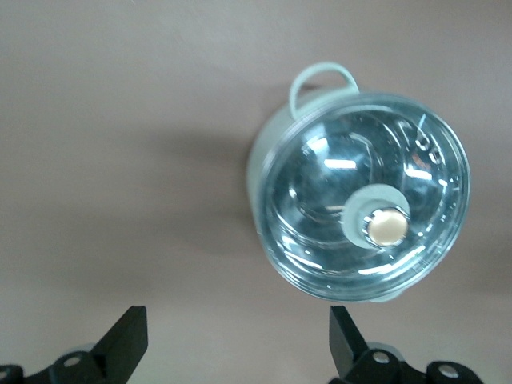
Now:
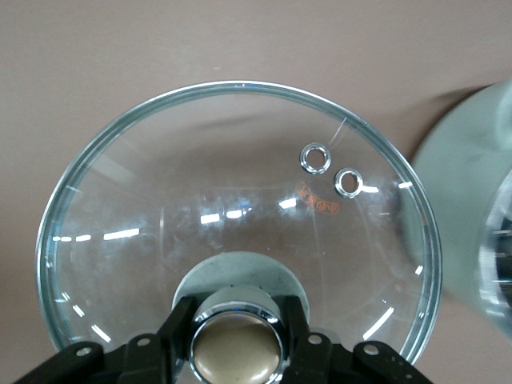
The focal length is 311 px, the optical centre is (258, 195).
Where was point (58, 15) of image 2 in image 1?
out of view
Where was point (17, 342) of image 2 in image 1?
out of view
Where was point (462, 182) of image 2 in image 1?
[269, 137]
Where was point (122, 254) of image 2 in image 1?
out of view
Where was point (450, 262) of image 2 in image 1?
[252, 196]
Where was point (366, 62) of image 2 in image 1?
[251, 38]
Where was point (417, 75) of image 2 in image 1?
[287, 62]
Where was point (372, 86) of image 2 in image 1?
[252, 59]
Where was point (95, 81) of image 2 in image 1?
out of view
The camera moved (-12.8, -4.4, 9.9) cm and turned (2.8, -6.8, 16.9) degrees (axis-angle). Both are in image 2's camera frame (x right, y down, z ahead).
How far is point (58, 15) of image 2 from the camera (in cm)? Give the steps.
Match in image 1: out of view, so can't triangulate
Estimated depth ≈ 28.6 cm
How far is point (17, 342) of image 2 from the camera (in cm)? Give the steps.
Match in image 1: out of view, so can't triangulate
Estimated depth ≈ 37.3 cm
